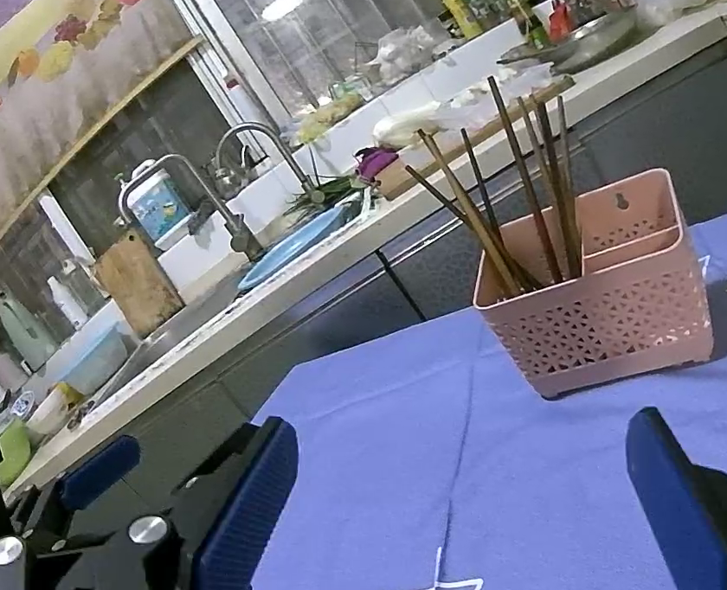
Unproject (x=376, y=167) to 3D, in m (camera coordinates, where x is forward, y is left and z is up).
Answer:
(1.108, -0.022, 0.269)

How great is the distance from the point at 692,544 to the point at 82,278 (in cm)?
170.4

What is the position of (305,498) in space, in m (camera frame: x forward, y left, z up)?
(0.515, 0.065, -0.206)

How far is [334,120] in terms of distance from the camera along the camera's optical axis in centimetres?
129.7

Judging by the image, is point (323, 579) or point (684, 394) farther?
point (323, 579)

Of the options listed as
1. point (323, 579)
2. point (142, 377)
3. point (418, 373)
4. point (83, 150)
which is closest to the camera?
point (323, 579)

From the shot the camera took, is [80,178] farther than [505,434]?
Yes

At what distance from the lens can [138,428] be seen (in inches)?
38.65

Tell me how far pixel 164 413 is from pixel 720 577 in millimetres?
1028

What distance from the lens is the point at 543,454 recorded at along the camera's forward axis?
1.195 feet

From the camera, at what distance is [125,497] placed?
1042mm

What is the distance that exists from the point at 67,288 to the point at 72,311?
75 mm

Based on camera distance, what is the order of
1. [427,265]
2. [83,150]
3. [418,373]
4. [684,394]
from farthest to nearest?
[83,150] > [427,265] > [418,373] > [684,394]

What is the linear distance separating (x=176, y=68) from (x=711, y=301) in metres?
1.399

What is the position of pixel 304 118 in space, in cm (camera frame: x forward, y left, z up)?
(137.6, 17.1, 47.0)

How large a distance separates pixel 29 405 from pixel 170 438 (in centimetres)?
82.0

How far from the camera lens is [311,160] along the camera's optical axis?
1.293m

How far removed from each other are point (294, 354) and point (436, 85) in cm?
74.6

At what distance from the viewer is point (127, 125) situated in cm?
136.9

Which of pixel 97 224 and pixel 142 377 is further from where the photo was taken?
pixel 97 224

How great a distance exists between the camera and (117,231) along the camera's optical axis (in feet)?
4.815

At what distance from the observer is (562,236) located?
407mm

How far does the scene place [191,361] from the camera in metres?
0.927
